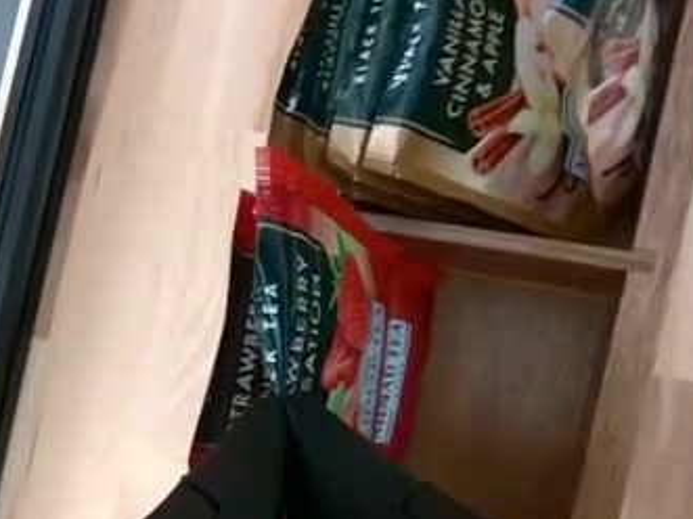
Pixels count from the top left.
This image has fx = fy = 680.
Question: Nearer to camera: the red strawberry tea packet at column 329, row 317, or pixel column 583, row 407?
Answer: the red strawberry tea packet at column 329, row 317

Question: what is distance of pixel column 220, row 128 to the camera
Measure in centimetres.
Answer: 23.4 centimetres

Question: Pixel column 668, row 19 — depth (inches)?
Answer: 6.4 inches

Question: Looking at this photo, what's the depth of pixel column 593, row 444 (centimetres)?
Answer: 14.2 centimetres

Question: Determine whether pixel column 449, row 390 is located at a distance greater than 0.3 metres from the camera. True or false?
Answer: false

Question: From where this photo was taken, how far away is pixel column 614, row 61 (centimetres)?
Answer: 15.0 centimetres

